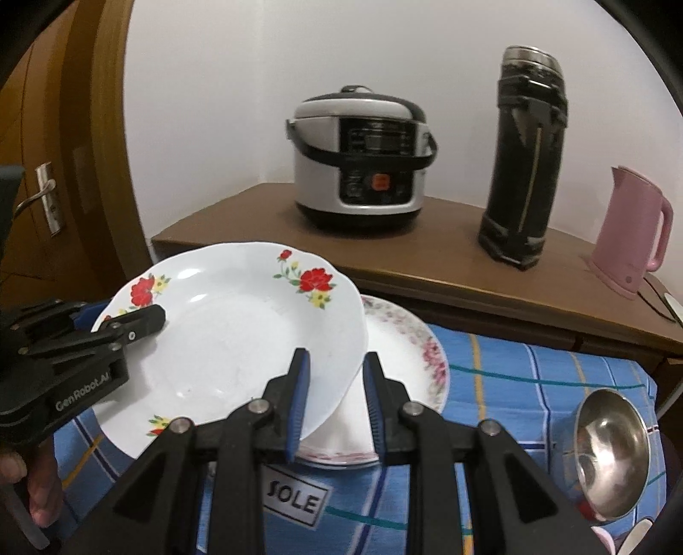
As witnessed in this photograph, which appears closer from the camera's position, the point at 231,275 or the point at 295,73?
the point at 231,275

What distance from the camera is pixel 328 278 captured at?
171 mm

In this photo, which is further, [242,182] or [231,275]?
[242,182]

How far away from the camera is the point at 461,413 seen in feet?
0.620

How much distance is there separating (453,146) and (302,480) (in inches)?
26.23

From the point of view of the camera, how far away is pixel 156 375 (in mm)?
129

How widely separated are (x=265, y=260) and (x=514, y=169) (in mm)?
328

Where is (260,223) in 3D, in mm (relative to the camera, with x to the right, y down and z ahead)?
(-123, -114, 415)

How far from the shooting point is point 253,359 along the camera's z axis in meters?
0.151

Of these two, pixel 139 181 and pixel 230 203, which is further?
pixel 230 203

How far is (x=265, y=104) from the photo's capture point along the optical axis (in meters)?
0.561

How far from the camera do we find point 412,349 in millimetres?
231

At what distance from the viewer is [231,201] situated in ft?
1.794

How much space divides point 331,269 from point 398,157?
215mm

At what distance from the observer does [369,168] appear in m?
0.300

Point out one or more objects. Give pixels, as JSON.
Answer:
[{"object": "wooden door", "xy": [47, 201]}, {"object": "steel bowl", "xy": [611, 448]}]

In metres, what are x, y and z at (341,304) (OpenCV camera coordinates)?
(0.004, 0.007, 0.155)

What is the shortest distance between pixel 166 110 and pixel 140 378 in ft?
1.545
